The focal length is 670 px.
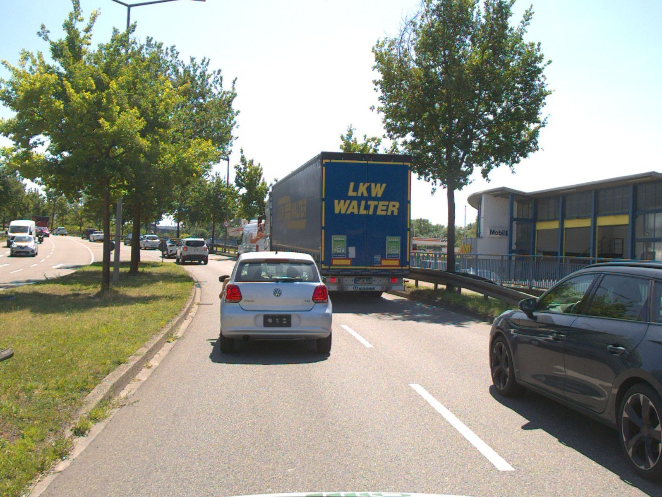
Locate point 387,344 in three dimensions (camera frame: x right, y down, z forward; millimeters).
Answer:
(927, 1495, 10938)

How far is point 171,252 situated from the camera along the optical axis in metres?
51.5

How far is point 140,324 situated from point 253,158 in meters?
46.6

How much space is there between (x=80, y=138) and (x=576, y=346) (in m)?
15.1

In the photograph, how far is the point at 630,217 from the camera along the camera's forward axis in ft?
114

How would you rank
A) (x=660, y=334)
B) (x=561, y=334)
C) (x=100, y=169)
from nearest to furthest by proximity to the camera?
1. (x=660, y=334)
2. (x=561, y=334)
3. (x=100, y=169)

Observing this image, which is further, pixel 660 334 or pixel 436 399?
pixel 436 399

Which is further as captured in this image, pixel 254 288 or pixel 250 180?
pixel 250 180

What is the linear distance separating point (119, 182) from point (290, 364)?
9.83 m

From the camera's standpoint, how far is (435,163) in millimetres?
22349

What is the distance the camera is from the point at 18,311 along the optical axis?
558 inches

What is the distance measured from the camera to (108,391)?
21.6ft

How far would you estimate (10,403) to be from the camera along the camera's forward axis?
5741 millimetres

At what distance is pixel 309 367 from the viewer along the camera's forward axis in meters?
8.66

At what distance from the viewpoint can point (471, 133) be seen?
1919cm

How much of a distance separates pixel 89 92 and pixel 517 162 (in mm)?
11921

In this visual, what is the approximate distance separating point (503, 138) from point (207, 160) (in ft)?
29.6

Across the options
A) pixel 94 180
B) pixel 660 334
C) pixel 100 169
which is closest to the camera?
pixel 660 334

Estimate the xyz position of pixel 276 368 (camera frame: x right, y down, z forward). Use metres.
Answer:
(-0.70, 1.47, 8.60)

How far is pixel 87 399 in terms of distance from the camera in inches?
247

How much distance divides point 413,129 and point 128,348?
1469 centimetres

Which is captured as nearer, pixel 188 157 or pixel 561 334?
pixel 561 334

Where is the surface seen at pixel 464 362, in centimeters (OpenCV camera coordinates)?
(186, 151, 933)
